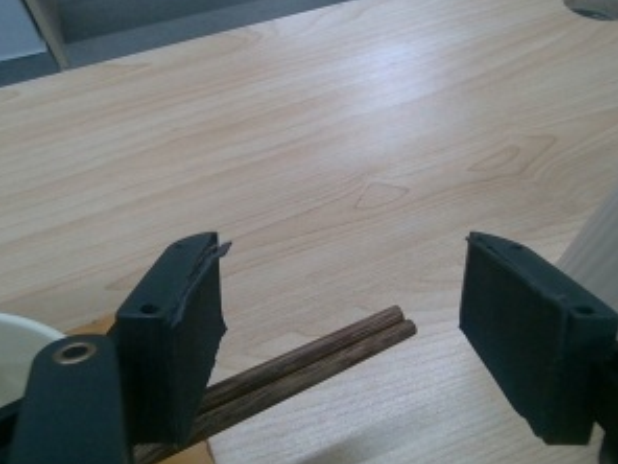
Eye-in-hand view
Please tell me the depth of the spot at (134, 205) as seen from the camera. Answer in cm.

23.4

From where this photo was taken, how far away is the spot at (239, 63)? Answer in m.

0.309

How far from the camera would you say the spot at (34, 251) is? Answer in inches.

8.5

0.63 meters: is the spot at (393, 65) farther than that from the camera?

no

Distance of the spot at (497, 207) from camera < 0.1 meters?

no

